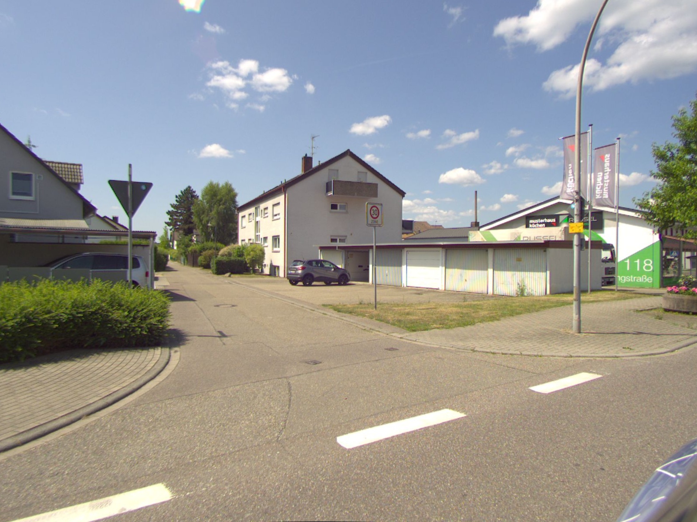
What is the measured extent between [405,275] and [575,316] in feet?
45.7

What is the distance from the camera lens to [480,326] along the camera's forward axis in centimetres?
1014

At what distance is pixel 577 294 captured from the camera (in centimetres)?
1748

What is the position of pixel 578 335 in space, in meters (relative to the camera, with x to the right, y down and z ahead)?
(4.61, 1.43, 9.01)

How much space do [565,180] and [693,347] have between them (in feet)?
43.5

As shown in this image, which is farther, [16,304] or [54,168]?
[54,168]

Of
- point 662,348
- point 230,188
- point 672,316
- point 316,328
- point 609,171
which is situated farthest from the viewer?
point 230,188

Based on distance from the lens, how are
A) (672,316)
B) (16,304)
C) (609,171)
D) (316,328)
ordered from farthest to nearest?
(609,171)
(672,316)
(316,328)
(16,304)

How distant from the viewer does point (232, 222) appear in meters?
63.0

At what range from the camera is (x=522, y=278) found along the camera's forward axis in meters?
19.9

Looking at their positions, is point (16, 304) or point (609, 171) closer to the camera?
point (16, 304)

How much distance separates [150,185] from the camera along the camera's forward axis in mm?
8691

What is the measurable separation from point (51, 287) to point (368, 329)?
630 centimetres

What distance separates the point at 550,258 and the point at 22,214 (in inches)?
1013

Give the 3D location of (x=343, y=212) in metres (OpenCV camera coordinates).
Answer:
(-0.46, -4.04, 37.18)

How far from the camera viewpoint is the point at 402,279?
25421 mm

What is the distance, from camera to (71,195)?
74.6ft

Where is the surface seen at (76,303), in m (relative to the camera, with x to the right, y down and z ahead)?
(-4.48, 0.68, 6.89)

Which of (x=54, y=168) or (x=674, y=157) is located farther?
(x=54, y=168)

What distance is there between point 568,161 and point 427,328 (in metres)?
14.4

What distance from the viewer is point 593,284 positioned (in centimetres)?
2161

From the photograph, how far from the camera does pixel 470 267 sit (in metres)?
22.0

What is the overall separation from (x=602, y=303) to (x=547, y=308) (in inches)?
101
